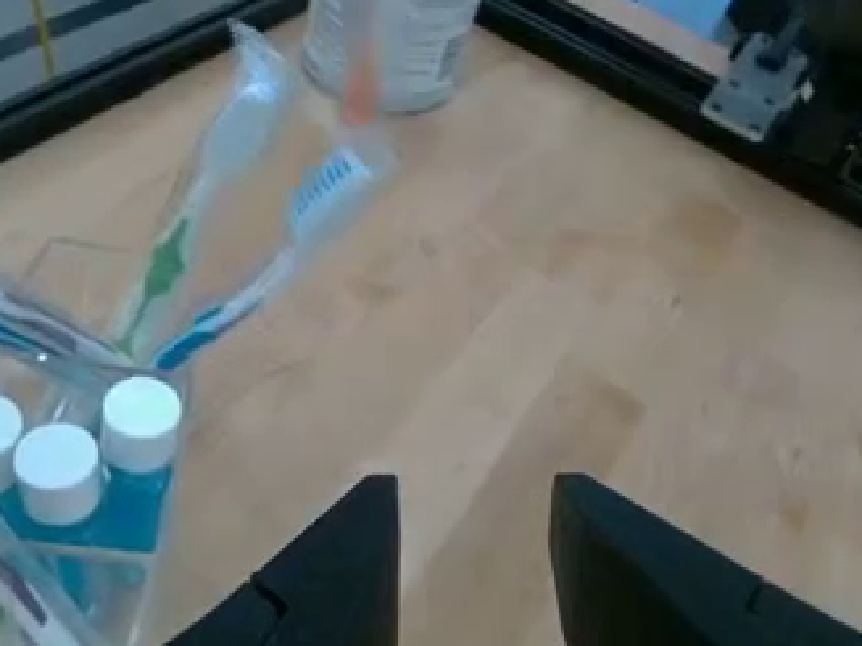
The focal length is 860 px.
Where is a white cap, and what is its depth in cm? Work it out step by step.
Pixel: (141, 399)
Edges: (141, 378), (141, 470)
Size in pixels = 470 − 378 = 92 px
Actual size ≈ 2.7 cm
Depth = focal length × actual size / size in pixels = 860 × 2.7 / 92 = 25.2 cm
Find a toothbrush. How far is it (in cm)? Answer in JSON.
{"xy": [336, 191], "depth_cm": 22.9}
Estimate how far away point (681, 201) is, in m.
0.570
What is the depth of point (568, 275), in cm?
49.2
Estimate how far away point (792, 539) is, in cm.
40.2
